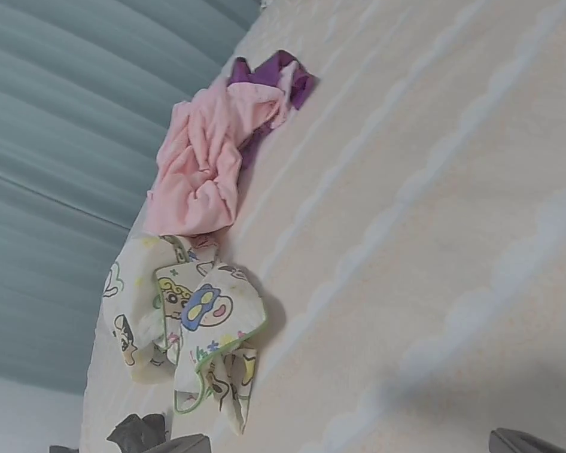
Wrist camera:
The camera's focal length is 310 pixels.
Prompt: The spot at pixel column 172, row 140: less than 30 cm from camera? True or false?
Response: False

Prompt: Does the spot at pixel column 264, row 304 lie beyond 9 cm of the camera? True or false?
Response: True

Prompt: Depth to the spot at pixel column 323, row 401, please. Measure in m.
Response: Approximately 0.149 m

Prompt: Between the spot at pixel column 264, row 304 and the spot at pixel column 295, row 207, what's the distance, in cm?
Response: Approximately 8.7 cm

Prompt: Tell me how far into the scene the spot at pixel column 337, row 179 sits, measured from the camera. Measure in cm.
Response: Approximately 22.9 cm

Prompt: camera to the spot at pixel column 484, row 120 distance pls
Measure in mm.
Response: Approximately 142 mm

